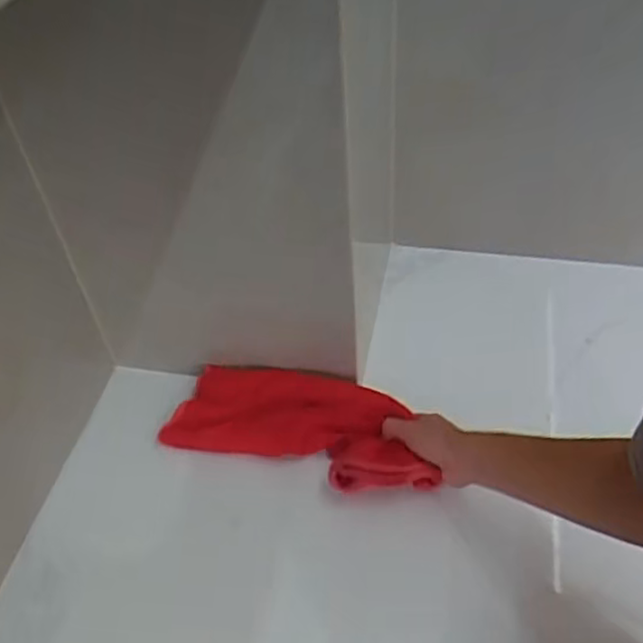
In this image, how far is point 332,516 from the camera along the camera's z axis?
73.7 cm

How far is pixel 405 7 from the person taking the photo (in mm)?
1017

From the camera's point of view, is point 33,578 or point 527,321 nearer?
point 33,578

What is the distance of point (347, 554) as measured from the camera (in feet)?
2.339

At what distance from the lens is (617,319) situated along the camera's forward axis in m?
0.940

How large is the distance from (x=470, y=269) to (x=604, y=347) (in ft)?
0.702

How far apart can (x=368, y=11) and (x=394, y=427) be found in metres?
0.585

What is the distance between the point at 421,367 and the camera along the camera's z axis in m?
0.948

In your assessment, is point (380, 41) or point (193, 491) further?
point (380, 41)

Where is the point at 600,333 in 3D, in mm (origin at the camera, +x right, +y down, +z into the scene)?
(377, 17, 933)

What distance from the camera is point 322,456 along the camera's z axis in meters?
0.790

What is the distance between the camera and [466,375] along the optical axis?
952 mm

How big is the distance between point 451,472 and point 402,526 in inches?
3.03

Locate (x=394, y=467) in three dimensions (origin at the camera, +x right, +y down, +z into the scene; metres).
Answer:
(0.076, 0.153, 0.721)

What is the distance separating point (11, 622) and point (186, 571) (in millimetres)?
175

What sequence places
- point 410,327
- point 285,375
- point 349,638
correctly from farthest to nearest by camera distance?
1. point 410,327
2. point 285,375
3. point 349,638

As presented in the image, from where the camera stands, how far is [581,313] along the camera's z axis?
0.947 m

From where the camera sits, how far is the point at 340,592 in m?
0.694

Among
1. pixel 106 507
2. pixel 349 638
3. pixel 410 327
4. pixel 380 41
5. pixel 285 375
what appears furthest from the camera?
pixel 380 41

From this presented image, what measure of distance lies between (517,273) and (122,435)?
0.584 meters

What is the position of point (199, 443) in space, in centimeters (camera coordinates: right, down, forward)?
(-14.3, 14.3, 80.3)

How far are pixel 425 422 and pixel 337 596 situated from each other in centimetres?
20.0
